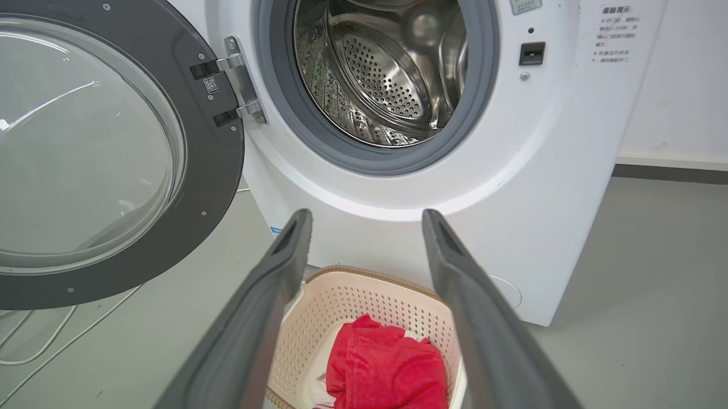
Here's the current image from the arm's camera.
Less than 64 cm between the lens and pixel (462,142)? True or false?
True.
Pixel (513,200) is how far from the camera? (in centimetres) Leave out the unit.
37.6
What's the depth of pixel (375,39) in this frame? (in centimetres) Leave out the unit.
70.3
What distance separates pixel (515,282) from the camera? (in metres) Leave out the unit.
0.466
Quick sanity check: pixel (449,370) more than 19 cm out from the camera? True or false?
True.
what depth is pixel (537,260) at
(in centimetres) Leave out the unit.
42.0
